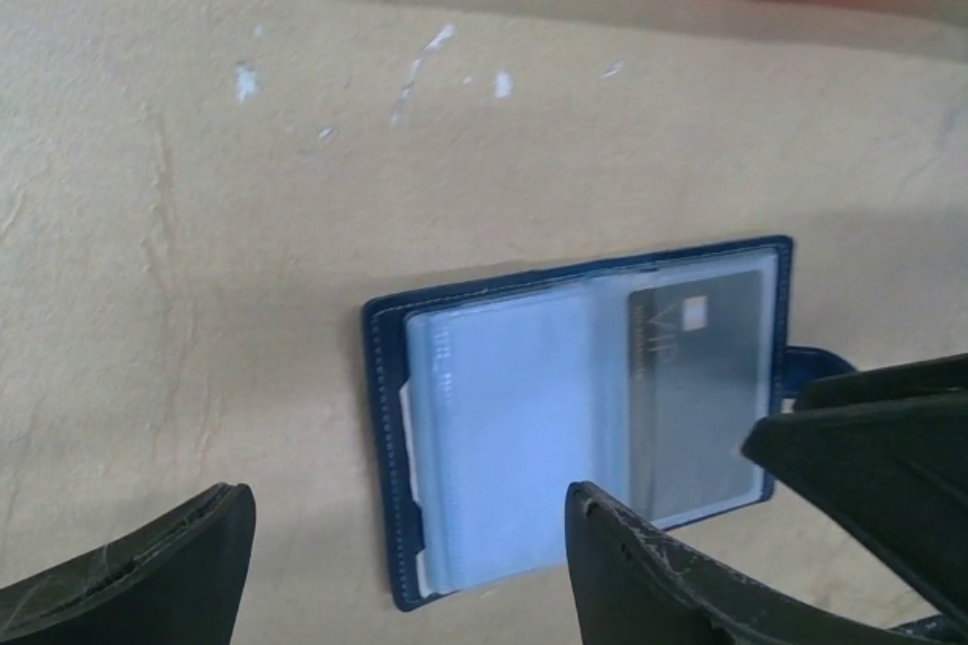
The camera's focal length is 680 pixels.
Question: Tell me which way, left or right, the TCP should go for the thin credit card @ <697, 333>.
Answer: Should be right.

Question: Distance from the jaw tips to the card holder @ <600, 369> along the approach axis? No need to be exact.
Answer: 7cm more.

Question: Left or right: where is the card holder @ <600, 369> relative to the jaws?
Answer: Right, as far as I can tell.

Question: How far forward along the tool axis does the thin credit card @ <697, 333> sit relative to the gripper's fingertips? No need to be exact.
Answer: 9cm more.

